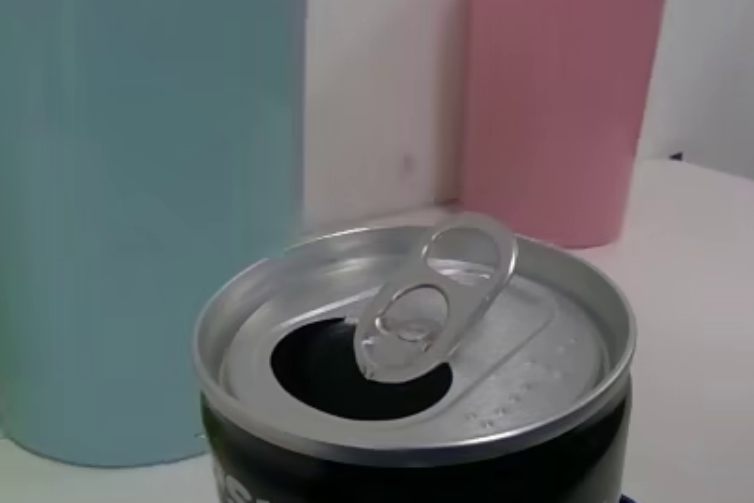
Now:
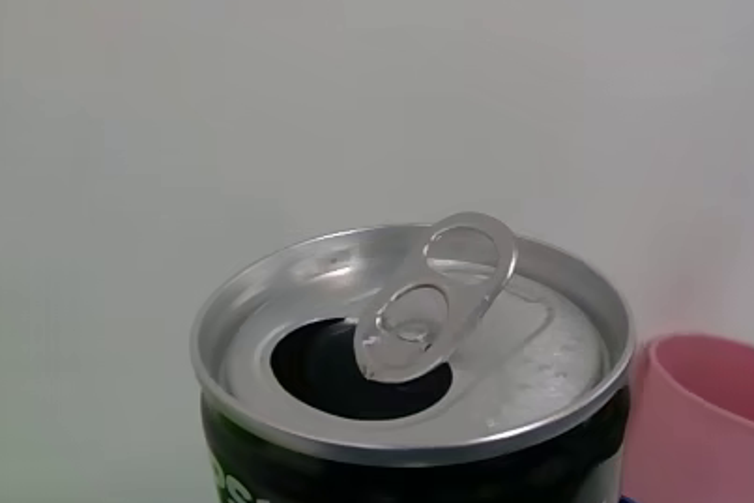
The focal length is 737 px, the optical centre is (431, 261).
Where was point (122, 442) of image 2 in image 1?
out of view
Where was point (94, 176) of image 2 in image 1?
out of view
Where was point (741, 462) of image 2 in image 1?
[559, 10]
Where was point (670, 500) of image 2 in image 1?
[509, 76]
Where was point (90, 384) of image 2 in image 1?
out of view
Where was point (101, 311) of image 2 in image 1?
out of view
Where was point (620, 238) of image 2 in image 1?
out of view
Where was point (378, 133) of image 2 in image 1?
out of view
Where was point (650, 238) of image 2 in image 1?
out of view
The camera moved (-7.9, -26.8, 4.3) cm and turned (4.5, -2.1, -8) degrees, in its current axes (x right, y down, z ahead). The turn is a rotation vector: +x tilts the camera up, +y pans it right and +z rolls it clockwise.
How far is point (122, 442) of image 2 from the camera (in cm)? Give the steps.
Match in image 1: out of view, so can't triangulate
Depth by eye ≈ 35.8 cm
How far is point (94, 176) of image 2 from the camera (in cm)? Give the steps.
Match in image 1: out of view, so can't triangulate
Depth by eye ≈ 30.4 cm
